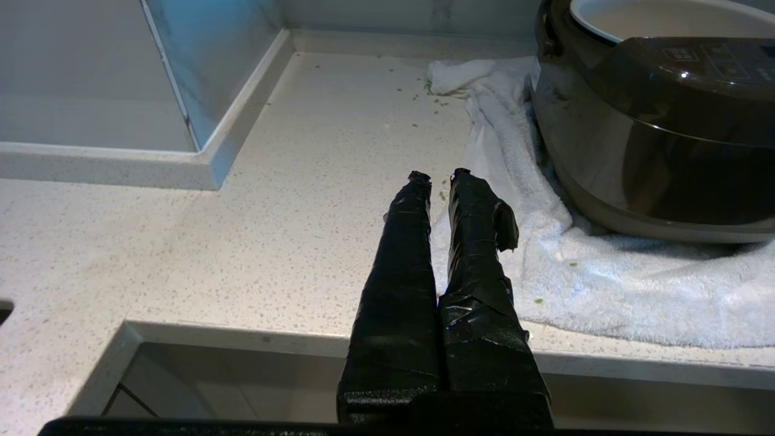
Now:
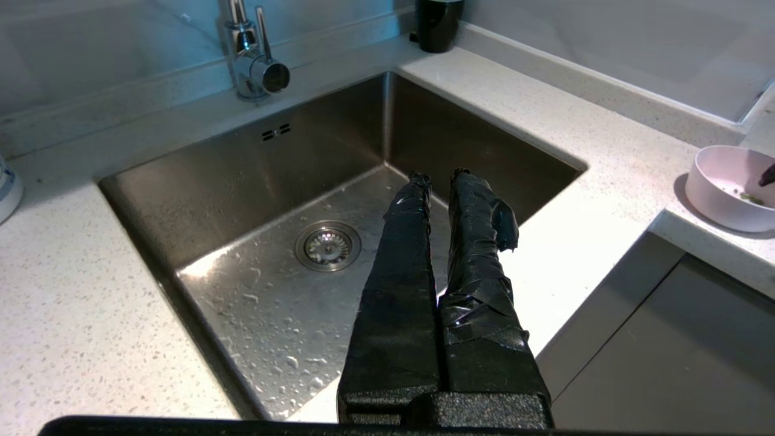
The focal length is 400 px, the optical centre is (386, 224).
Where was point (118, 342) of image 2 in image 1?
out of view
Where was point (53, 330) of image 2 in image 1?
out of view
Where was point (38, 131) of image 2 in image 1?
out of view
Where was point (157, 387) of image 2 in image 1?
out of view
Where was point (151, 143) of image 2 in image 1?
out of view
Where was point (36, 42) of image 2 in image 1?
out of view
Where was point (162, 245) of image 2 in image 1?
out of view
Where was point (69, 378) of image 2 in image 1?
out of view
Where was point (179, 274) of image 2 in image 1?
out of view
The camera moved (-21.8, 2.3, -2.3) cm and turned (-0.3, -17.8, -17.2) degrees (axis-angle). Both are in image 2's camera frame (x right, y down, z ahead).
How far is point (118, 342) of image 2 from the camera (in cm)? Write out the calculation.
Match in image 1: out of view, so can't triangulate
Depth: about 32.7 cm
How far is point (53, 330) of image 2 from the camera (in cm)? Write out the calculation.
Match in image 1: out of view, so can't triangulate
Depth: about 33.3 cm
